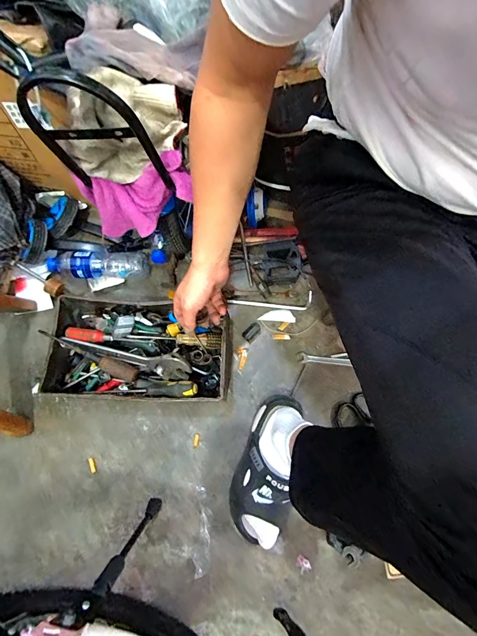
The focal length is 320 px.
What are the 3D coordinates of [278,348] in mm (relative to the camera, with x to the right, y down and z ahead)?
(93, 70, 751)

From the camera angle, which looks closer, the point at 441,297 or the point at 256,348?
the point at 441,297

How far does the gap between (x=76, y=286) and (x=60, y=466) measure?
419mm

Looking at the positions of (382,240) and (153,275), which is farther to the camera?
(153,275)

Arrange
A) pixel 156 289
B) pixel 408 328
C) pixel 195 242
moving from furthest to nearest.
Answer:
pixel 156 289 → pixel 195 242 → pixel 408 328

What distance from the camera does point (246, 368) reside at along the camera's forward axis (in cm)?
74.1

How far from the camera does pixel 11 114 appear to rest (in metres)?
0.60

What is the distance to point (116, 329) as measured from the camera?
63.8 centimetres

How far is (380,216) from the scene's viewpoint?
31.1 cm

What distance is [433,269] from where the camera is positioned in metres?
0.28

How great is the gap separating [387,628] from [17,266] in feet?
3.54

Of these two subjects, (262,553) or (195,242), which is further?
(262,553)

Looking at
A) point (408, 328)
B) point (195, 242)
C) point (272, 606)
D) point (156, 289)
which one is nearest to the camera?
point (408, 328)

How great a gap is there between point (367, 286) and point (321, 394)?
46.8 cm

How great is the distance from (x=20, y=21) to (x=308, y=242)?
1.966ft

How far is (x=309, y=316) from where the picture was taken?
2.505 feet

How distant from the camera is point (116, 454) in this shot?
69.5cm

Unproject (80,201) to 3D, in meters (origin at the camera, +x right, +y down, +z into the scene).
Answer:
(-0.407, -0.300, 0.833)

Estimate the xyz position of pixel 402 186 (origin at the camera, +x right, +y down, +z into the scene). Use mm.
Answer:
(157, -126, 311)

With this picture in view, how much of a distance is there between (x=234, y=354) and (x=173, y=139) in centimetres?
45.1

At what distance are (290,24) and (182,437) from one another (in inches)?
26.98

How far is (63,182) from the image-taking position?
0.77 metres

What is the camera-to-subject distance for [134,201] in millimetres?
521
